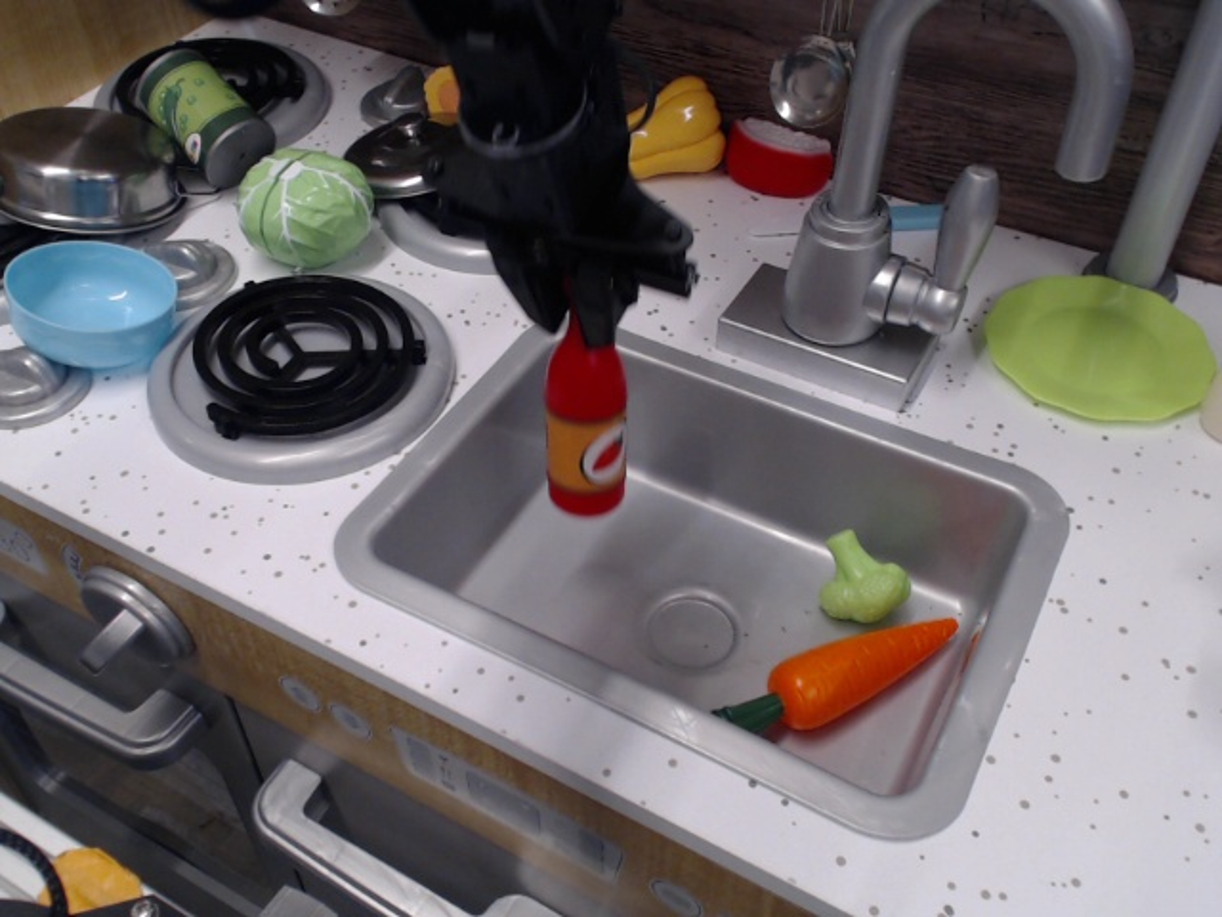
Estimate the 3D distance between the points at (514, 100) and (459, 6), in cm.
3.9
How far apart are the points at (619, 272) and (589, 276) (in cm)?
1.2
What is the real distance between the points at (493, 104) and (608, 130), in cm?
5.3
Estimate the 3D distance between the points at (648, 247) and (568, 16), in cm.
8.6
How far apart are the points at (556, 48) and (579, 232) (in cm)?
7.9
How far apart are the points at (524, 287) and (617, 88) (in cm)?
8.1
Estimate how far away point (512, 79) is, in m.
0.331
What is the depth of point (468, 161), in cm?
41.0
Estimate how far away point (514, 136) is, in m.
0.351
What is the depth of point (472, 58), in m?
0.329
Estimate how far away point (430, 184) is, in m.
0.408
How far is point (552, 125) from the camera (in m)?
0.345
